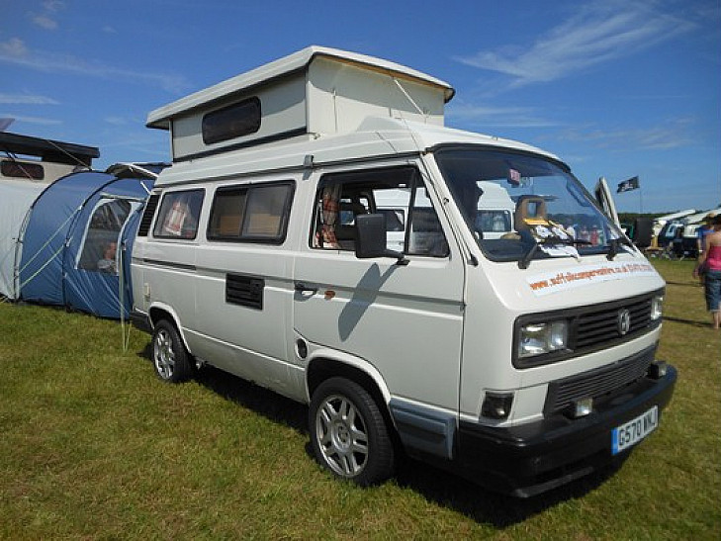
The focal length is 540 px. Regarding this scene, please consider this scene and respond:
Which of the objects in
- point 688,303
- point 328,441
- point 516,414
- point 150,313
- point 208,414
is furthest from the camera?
point 688,303

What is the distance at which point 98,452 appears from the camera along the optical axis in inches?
176

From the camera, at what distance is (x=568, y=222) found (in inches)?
153

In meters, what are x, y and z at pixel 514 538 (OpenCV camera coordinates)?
(0.91, 1.58, 3.20)

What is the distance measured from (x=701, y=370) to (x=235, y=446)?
5.50 m

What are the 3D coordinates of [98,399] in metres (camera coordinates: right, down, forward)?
(-2.75, 1.35, 5.71)

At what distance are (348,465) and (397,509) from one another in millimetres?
476

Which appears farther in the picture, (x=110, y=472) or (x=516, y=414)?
(x=110, y=472)

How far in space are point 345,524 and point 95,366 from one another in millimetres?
4763

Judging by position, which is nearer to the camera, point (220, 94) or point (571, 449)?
point (571, 449)

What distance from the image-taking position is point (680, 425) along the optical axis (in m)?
4.77

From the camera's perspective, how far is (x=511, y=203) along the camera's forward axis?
377 cm

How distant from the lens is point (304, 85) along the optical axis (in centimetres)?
431

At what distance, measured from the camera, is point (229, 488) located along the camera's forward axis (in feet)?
12.7

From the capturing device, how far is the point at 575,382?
3086 mm

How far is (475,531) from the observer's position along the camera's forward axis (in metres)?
3.28

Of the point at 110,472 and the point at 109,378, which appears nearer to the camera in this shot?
the point at 110,472

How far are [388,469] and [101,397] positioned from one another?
3681mm

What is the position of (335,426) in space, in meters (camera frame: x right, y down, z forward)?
(-0.17, 1.10, 3.84)

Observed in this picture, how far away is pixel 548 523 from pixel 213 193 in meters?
3.91

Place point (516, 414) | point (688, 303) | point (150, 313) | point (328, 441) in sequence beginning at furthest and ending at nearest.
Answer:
1. point (688, 303)
2. point (150, 313)
3. point (328, 441)
4. point (516, 414)

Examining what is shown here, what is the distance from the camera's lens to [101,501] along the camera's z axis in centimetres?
372

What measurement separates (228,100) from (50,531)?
12.6 feet
